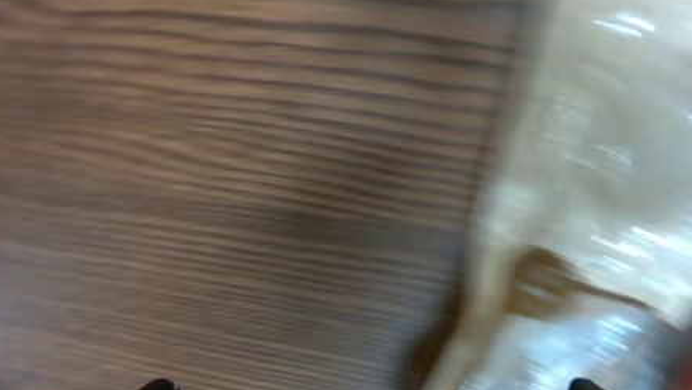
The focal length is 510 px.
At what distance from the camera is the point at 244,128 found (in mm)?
169

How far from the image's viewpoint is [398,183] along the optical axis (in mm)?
161

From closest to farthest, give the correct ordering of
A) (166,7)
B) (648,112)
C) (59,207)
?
(648,112)
(166,7)
(59,207)

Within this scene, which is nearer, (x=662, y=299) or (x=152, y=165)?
(x=662, y=299)

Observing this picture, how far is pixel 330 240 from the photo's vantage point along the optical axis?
6.73 inches

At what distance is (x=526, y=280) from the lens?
6.23 inches

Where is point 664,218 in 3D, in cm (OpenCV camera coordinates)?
(9.2, 0.7, 14.4)

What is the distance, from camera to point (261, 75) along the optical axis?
16.4 cm

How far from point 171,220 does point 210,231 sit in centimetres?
1.5

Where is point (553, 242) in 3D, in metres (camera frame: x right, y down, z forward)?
(0.063, 0.015, 0.153)

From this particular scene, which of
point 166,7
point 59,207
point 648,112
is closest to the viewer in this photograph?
point 648,112

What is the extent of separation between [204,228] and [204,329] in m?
0.040

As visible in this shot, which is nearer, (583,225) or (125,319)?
(583,225)

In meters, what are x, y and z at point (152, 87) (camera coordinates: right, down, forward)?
(-0.064, -0.035, 0.174)

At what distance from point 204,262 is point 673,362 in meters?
0.159

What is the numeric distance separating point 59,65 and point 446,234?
0.142 m

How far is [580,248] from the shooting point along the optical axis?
152 millimetres

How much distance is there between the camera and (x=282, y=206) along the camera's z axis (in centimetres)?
17.2

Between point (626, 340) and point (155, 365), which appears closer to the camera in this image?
point (626, 340)

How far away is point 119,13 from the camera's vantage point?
0.561 feet

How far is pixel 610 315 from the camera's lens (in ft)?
0.505
